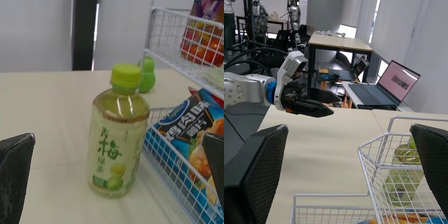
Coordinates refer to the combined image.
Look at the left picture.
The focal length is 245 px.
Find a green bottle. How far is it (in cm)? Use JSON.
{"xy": [117, 132], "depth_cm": 25.0}
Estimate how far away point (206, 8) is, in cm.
26.8
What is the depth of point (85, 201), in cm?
29.2
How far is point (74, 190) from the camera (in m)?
0.306
